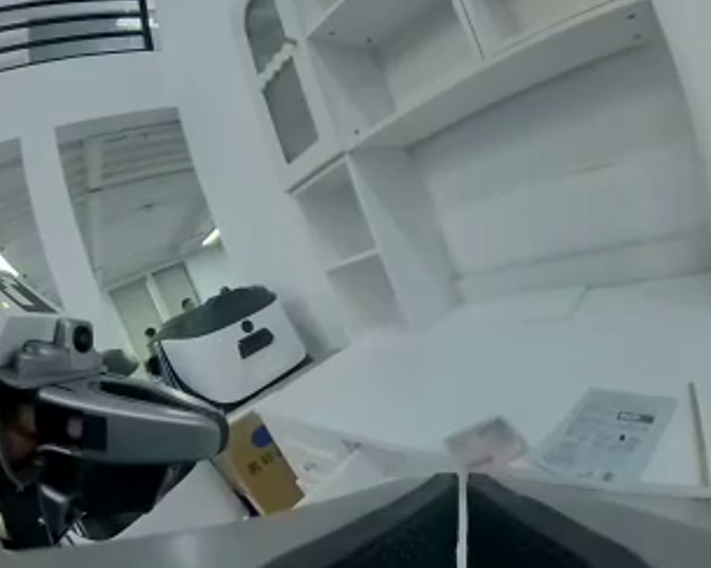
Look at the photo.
[request] How far from the camera would you say the surface at (222, 366) is? Round it.
[reply] 141 centimetres from the camera.
[request] Estimate depth: the surface at (374, 322). Round it.
[reply] Looks like 115 centimetres.
[request] Pick the farther one: the surface at (618, 459) or the surface at (238, 38).
[reply] My answer is the surface at (238, 38).
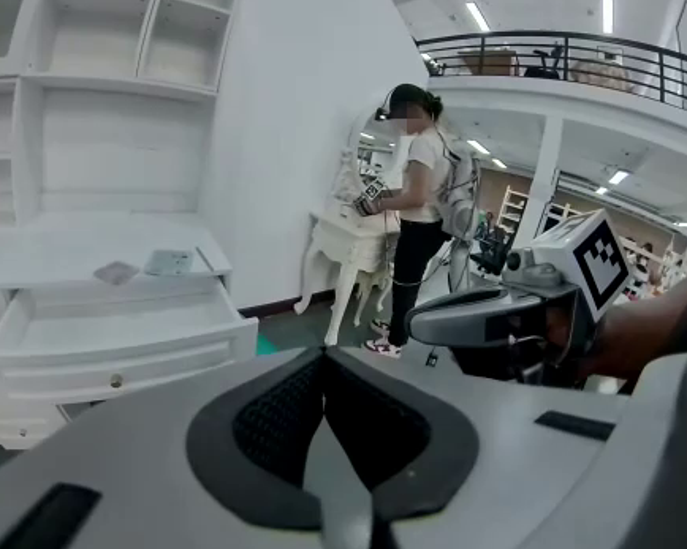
[request] How far from the camera would you say the surface at (306, 71) is? Round it.
[reply] 99 centimetres from the camera.
[request] Estimate depth: the surface at (174, 41). Round it.
[reply] Looks like 54 centimetres.
[request] Pick the farther one: the surface at (469, 181) or the surface at (320, 182).
[reply] My answer is the surface at (320, 182).
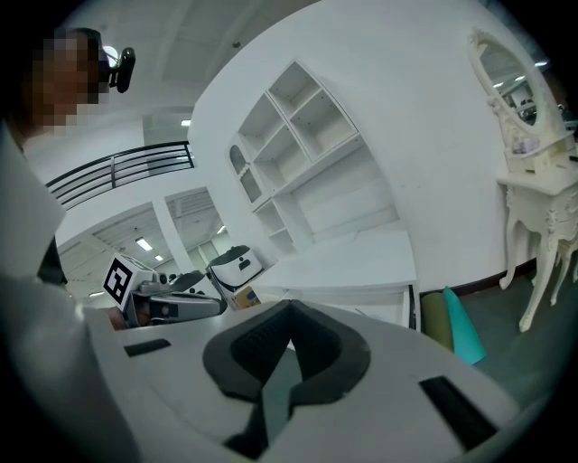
[request] How far from the camera would you say the surface at (199, 147) is? Round it.
[reply] 194 centimetres from the camera.
[request] Estimate depth: the surface at (376, 177). Round it.
[reply] Looks like 73 centimetres.
[request] Pick the farther one: the surface at (180, 186) or the surface at (245, 297).
[reply] My answer is the surface at (180, 186).
